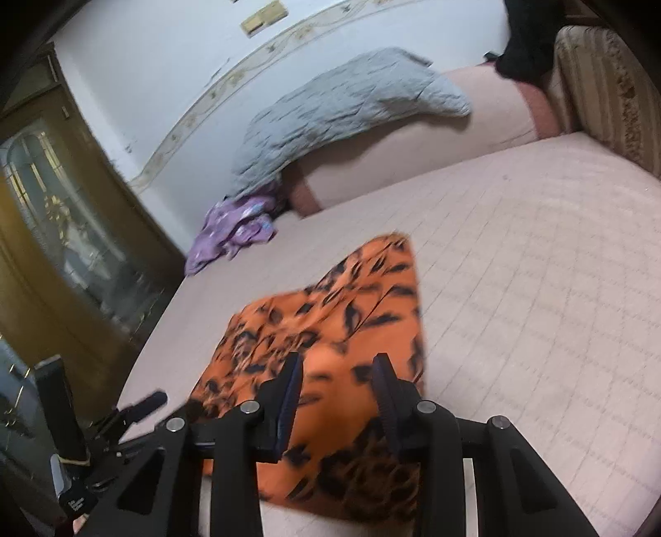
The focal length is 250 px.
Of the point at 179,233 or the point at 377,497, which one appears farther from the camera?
the point at 179,233

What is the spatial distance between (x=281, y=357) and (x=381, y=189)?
48.5 cm

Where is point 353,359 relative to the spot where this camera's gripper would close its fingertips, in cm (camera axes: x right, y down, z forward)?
(1.4, 1.7, 6.0)

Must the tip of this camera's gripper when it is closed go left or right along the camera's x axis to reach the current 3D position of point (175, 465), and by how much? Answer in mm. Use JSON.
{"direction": "left", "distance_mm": 45}

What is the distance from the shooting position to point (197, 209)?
1.106 meters

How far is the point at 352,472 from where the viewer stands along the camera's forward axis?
0.387 ft

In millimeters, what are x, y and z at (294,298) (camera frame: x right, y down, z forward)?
(-47, 9, 297)

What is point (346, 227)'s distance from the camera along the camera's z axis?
485 millimetres

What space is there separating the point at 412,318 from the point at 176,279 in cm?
132.7

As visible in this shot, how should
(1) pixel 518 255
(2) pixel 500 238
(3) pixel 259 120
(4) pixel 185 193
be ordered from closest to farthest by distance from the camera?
1. (1) pixel 518 255
2. (2) pixel 500 238
3. (3) pixel 259 120
4. (4) pixel 185 193

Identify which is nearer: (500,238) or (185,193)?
(500,238)

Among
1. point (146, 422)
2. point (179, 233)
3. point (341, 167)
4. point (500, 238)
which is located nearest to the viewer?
point (500, 238)

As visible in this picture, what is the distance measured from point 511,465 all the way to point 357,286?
23.1cm

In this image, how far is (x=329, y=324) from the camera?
236mm

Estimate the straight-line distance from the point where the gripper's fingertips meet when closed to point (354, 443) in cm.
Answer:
5.7

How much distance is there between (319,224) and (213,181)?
29.67 inches

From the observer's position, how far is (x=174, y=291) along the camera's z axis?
1140 millimetres

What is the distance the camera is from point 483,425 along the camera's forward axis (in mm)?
67

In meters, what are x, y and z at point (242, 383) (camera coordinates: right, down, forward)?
(-0.081, 0.083, 0.201)

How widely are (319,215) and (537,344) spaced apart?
1.817ft

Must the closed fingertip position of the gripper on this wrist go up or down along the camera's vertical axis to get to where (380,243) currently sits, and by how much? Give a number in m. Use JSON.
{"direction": "up", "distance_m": 0.089}

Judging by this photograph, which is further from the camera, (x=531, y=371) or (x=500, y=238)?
(x=500, y=238)

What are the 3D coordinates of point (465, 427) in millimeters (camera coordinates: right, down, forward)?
(44, 46, 68)

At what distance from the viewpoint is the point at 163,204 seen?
1.102 m

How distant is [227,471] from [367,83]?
24.69 inches

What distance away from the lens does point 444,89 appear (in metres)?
0.380

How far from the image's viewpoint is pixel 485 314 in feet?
0.698
